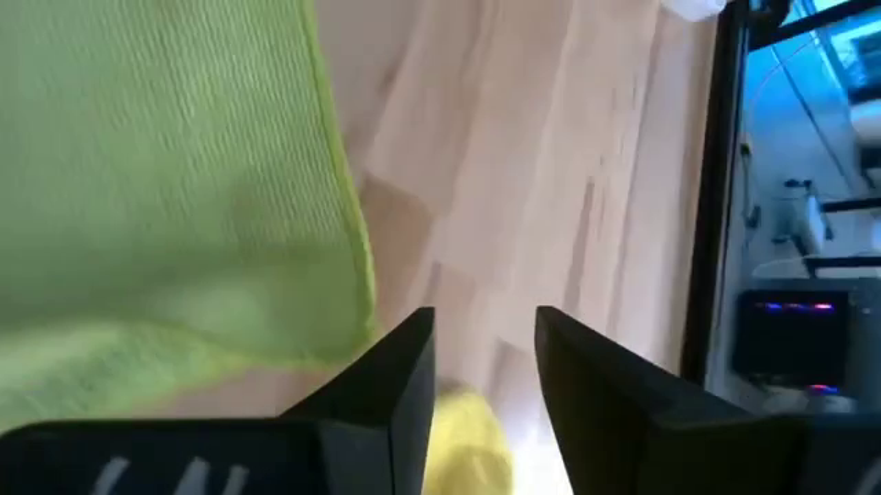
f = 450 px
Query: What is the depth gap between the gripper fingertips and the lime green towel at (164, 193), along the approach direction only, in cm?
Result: 3.5
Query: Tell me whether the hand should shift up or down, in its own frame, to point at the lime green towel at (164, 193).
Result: up
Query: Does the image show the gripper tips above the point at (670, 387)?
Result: yes
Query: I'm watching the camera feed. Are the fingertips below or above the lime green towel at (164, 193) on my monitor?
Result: below
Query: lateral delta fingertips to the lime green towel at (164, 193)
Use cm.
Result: left 9.5
